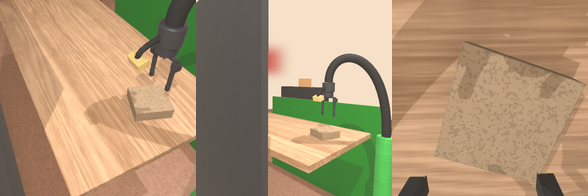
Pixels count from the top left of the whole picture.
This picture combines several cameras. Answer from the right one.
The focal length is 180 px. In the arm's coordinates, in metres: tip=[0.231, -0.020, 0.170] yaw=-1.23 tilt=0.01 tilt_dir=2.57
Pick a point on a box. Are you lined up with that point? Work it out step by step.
Box: pixel (504, 113)
Going straight down, the gripper lands at: (487, 123)
Error right in the image ≈ 0.016 m
Error up in the image ≈ 0.010 m
Image right, in the arm's axes = (cos(yaw), sin(yaw)) = (cos(-1.23), sin(-1.23)) = (0.334, -0.942)
Image up, in the arm's axes = (-sin(yaw), cos(yaw)) = (0.942, 0.334)
Move = error right * image right + error up * image up = 0.016 * (0.334, -0.942) + 0.010 * (0.942, 0.334) = (0.015, -0.012) m
Goal = tip + move = (0.231, -0.020) + (0.015, -0.012) = (0.246, -0.032) m
Distance to move = sqrt(0.015^2 + (-0.012)^2) = 0.019 m
Lined up (within 0.02 m)? 0.019 < 0.02, so yes
